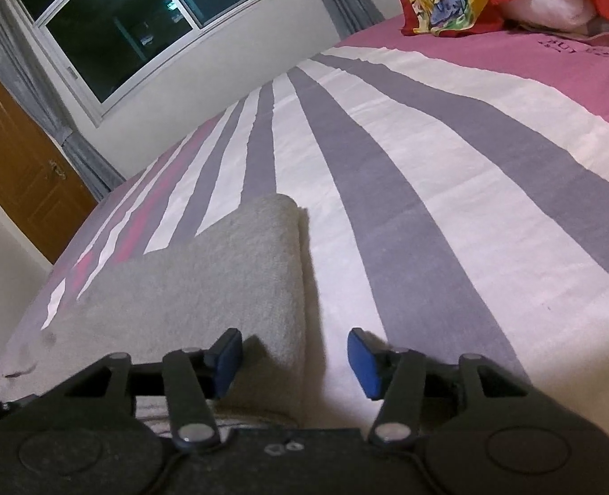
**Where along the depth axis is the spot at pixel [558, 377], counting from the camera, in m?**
Maybe 0.082 m.

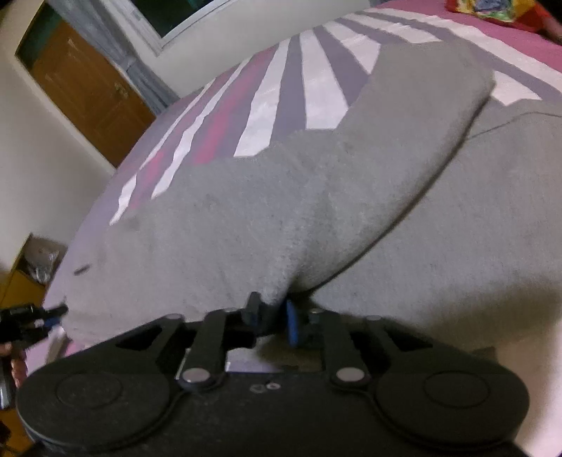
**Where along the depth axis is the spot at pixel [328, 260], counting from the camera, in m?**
Maybe 0.141 m.

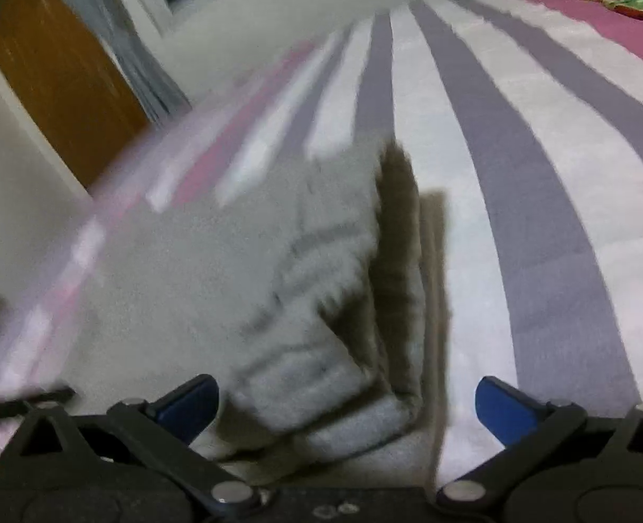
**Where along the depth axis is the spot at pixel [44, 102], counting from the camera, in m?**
Maybe 1.697 m.

